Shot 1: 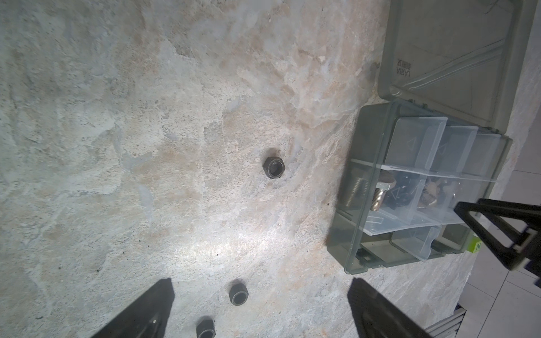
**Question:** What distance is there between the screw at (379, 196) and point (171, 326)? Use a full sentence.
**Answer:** Measured point to point, the screw at (379, 196) and point (171, 326) are 0.298 m apart.

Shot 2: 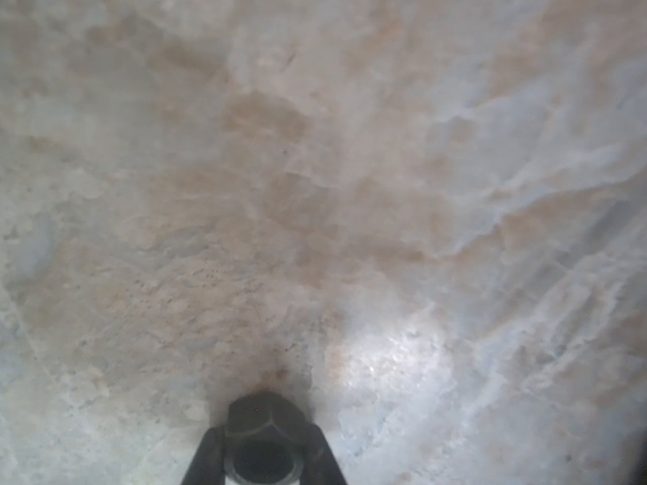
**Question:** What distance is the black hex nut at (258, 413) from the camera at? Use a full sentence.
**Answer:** Looking through the camera, the black hex nut at (258, 413) is about 0.086 m away.

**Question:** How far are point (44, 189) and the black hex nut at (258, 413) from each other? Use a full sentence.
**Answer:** The vector from point (44, 189) to the black hex nut at (258, 413) has a length of 0.072 m.

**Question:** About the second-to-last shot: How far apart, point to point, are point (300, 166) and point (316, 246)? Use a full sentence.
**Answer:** The 3D distance between point (300, 166) and point (316, 246) comes to 0.120 m.

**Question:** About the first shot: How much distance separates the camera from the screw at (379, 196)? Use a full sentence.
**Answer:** The range from the camera to the screw at (379, 196) is 0.251 m.

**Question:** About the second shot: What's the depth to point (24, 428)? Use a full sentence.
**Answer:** The estimated depth of point (24, 428) from the camera is 0.084 m.

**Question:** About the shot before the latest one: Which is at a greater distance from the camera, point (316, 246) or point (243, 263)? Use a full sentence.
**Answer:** Checking point (316, 246) against point (243, 263), the farther from the camera turns out to be point (316, 246).

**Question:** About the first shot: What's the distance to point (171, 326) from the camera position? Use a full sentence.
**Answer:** The range from the camera to point (171, 326) is 0.219 m.

